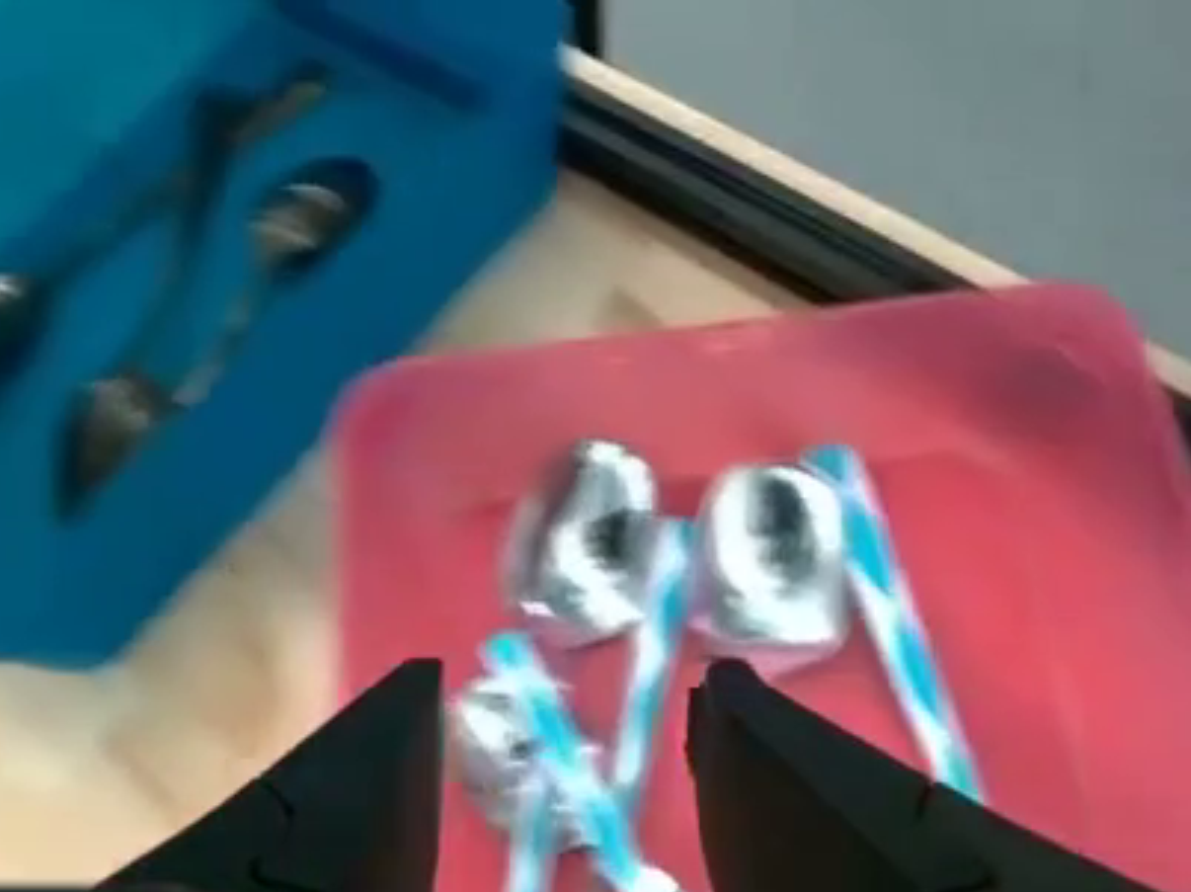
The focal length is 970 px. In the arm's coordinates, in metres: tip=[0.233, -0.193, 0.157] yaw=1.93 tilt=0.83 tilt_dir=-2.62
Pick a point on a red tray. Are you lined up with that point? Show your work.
Red tray: pixel (1115, 564)
Where the gripper would land, going straight down: (620, 868)
Error right in the picture ≈ 0.135 m
Error up in the picture ≈ 0.074 m
Picture right, in the arm's axes = (cos(yaw), sin(yaw)) = (cos(1.93), sin(1.93)) = (-0.352, 0.936)
Picture up, in the arm's axes = (-sin(yaw), cos(yaw)) = (-0.936, -0.352)
Move = error right * picture right + error up * picture up = 0.135 * (-0.352, 0.936) + 0.074 * (-0.936, -0.352) = (-0.117, 0.100) m
Goal = tip + move = (0.233, -0.193) + (-0.117, 0.100) = (0.116, -0.093) m
Distance to move = sqrt((-0.117)^2 + 0.100^2) = 0.154 m
Lined up (within 0.02 m)? 0.154 >= 0.02, so no
